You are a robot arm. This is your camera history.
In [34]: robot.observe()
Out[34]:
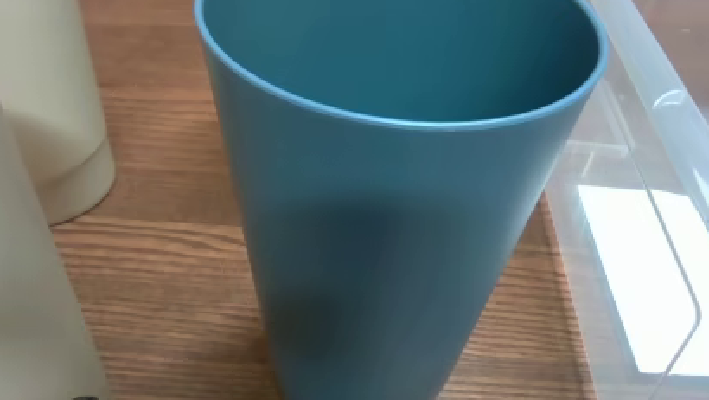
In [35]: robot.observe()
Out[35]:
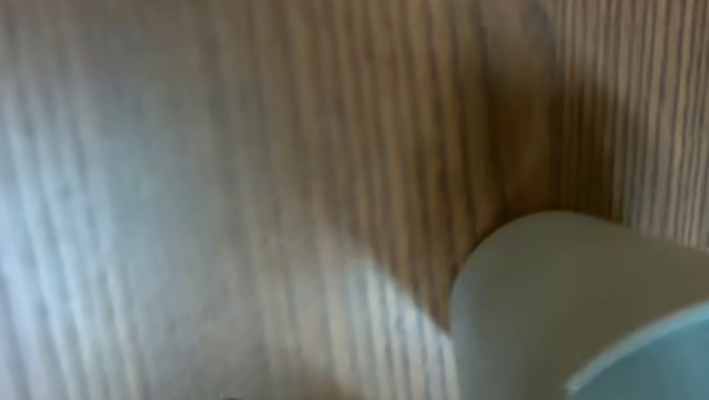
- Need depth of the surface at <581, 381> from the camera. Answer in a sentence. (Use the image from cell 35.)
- The range from the camera to the surface at <581, 381> is 3.0 inches.
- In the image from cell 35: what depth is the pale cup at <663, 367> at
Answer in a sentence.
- The pale cup at <663, 367> has a depth from the camera of 5.2 inches.
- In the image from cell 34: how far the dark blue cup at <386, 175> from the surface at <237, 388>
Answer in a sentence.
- The straight-line distance between the dark blue cup at <386, 175> and the surface at <237, 388> is 6.4 inches.
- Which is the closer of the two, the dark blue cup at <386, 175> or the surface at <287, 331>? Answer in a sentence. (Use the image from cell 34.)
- Between the dark blue cup at <386, 175> and the surface at <287, 331>, the lens is nearest to the dark blue cup at <386, 175>.
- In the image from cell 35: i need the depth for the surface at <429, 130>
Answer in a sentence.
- From where the picture was taken, the surface at <429, 130> is about 5.9 inches away.
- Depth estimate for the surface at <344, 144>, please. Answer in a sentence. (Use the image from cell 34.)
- The estimated depth of the surface at <344, 144> from the camera is 4.0 inches.
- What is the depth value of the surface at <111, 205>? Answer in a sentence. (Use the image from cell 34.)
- Along the camera's viewing axis, the surface at <111, 205> is 12.1 inches out.
